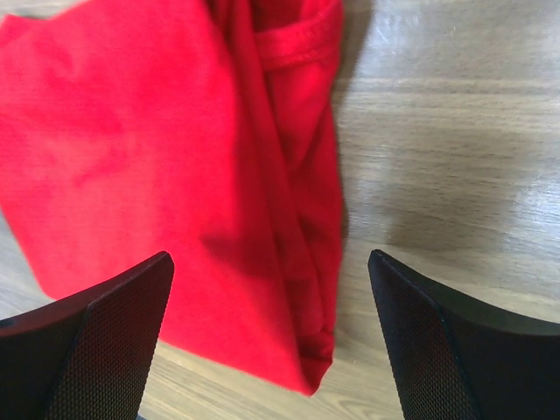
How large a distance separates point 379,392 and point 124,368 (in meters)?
0.15

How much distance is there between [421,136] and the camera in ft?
0.43

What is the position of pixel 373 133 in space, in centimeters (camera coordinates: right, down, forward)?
(3.7, -3.2, 14.0)

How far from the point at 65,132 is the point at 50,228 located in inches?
3.41

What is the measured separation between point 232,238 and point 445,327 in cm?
9.3

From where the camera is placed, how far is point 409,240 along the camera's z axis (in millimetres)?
152

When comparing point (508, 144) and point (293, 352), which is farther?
point (293, 352)

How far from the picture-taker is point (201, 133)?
5.36 inches

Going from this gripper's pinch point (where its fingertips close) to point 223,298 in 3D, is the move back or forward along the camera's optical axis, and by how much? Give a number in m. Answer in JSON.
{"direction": "forward", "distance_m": 0.021}

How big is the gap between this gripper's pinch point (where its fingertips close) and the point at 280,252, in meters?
0.008

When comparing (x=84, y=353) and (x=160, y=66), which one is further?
(x=160, y=66)

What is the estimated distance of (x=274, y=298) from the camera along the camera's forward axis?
0.16 m

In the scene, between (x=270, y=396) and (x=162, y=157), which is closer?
(x=162, y=157)

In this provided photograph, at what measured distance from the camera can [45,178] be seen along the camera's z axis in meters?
0.22

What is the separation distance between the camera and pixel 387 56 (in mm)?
126

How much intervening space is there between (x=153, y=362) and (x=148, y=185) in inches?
9.15

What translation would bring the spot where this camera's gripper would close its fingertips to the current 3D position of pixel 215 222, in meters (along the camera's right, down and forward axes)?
(-0.023, -0.015, 0.001)

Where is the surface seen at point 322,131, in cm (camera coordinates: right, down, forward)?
(1.7, -3.4, 14.4)

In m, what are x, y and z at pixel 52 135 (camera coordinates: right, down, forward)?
(-0.132, -0.044, 0.194)

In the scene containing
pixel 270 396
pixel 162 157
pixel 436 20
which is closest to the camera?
pixel 436 20

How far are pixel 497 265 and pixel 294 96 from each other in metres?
0.11

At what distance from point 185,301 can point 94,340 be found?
9.7cm

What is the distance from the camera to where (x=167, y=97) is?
13.8 cm

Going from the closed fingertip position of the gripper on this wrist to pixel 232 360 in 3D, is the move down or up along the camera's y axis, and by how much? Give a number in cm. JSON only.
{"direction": "down", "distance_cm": 6.2}

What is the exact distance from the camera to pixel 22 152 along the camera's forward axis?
0.714 feet

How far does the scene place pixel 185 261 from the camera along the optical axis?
17.2cm

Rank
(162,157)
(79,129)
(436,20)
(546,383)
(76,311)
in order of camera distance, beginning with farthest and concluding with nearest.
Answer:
(79,129) → (162,157) → (436,20) → (76,311) → (546,383)
